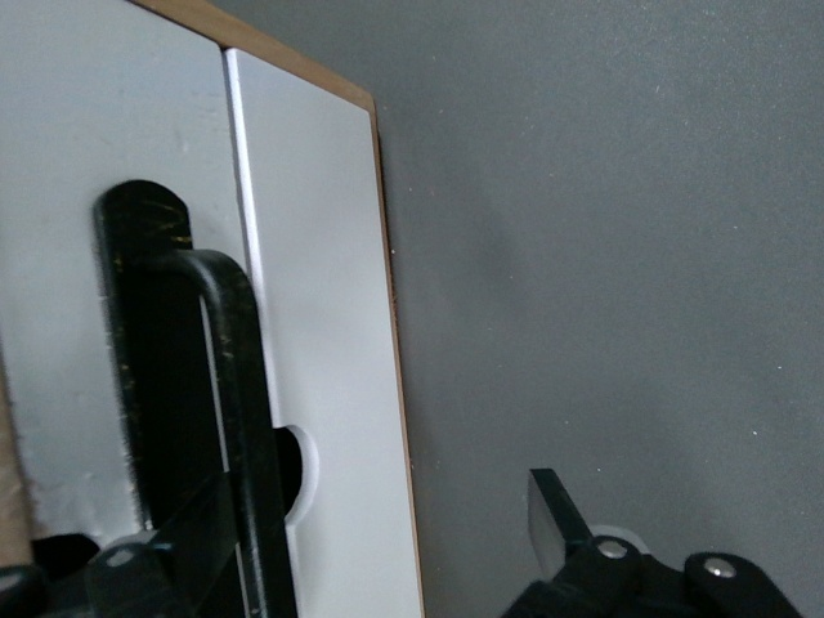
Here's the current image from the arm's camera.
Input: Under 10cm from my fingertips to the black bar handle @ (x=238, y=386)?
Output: yes
